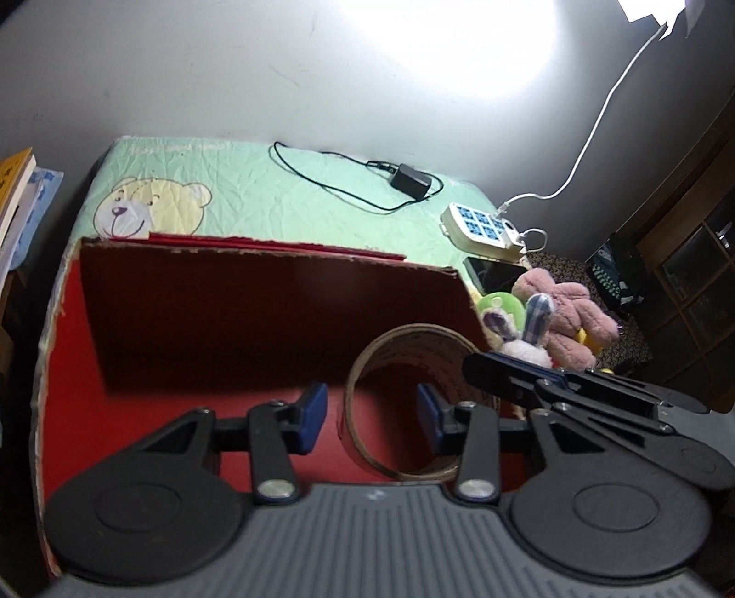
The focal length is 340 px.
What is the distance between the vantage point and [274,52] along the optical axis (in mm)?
373

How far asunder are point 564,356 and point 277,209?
38.7 centimetres

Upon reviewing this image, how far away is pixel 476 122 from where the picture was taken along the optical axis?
0.59 m

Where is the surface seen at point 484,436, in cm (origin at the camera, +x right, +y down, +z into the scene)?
(2.7, 3.1, 8.9)

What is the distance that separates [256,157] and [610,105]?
2.642 ft

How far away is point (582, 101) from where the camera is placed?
59.6cm

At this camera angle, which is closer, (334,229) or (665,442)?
(665,442)

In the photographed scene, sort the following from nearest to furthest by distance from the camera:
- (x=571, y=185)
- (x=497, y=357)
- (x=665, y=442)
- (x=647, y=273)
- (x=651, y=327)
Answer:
1. (x=665, y=442)
2. (x=497, y=357)
3. (x=571, y=185)
4. (x=647, y=273)
5. (x=651, y=327)

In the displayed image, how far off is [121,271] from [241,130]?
381mm

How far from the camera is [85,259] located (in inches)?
6.44

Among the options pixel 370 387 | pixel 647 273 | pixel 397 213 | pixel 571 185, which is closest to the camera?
pixel 370 387

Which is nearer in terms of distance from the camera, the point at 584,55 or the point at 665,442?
the point at 665,442

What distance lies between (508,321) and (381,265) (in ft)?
0.44

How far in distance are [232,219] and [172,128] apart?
0.693 ft

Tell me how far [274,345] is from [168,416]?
11.3 cm

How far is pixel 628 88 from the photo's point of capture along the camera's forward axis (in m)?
0.57

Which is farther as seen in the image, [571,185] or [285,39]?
[571,185]

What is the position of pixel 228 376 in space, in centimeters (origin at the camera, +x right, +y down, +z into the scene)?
(-13.0, 4.8, 27.8)

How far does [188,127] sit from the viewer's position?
1.361 feet

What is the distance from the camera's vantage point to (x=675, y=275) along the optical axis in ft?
3.41

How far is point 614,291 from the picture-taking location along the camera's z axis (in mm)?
1004

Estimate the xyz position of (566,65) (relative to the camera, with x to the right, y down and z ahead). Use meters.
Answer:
(0.369, -0.509, 0.505)

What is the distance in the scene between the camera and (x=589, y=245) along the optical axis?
111.5 cm
